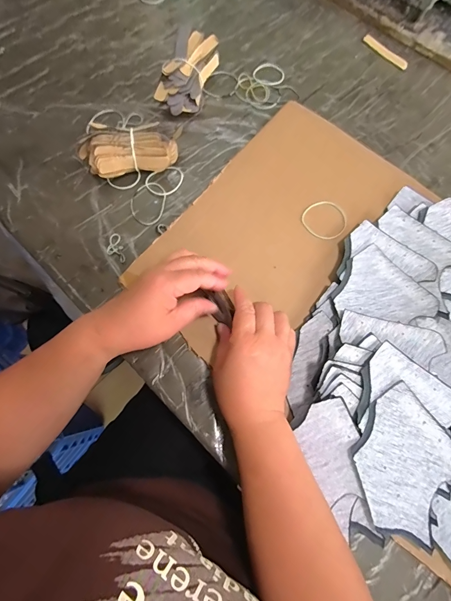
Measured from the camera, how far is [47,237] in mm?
418

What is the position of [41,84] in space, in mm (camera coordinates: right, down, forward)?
(-280, -328, 497)

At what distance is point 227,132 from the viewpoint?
0.473m

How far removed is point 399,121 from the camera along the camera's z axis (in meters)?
0.478

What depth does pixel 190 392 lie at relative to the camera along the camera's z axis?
0.365 metres

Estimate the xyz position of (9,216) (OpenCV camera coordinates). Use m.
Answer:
(-0.281, -0.110, 0.429)

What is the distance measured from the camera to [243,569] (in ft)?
0.987

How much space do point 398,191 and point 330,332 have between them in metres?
0.222

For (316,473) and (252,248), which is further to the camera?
(252,248)

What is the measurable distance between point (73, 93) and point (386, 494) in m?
0.650

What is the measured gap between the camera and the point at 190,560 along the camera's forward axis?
245 mm

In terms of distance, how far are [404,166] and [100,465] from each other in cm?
58.0

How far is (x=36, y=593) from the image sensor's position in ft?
0.636

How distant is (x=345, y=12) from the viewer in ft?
1.762

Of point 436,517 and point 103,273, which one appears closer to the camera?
point 436,517

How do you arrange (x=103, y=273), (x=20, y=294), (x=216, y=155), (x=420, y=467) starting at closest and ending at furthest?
(x=420, y=467) → (x=103, y=273) → (x=216, y=155) → (x=20, y=294)

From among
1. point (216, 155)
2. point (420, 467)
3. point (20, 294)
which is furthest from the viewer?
point (20, 294)

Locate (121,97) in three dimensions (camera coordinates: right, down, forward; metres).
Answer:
(-0.157, -0.307, 0.493)

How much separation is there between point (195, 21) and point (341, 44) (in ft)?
0.794

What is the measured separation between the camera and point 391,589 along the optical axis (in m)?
0.314

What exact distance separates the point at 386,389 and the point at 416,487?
0.306 ft

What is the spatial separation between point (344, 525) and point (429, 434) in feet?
0.400

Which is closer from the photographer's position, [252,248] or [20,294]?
[252,248]
